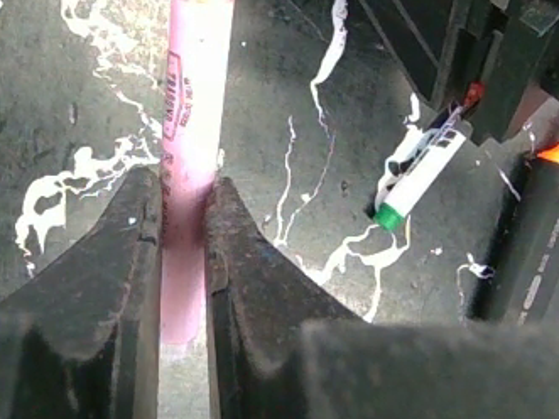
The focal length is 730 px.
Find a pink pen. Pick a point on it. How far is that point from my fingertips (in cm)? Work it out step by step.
Where the fingertips would meet: pixel (183, 189), depth: about 14.9 cm
Pink pen: pixel (200, 22), depth: about 12.3 cm
Forward = object depth - fingertip depth = 12.3 - 14.9 = -2.6 cm
Right of the fingertips: about 0.3 cm
Down from the fingertips: about -3.1 cm
Distance = sqrt(forward^2 + right^2 + down^2) = sqrt((-2.6)^2 + 0.3^2 + (-3.1)^2) = 4.1 cm
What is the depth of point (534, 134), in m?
0.301
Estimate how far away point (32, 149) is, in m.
0.261
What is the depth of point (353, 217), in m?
0.286
